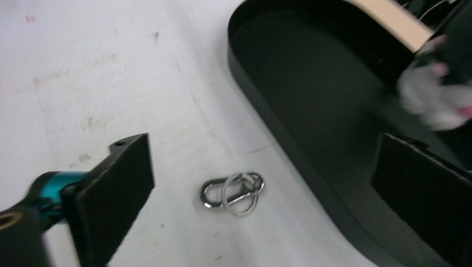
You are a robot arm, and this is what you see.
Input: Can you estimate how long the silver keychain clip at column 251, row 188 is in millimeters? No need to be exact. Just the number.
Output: 42
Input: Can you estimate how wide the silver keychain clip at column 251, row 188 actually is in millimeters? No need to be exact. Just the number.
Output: 27
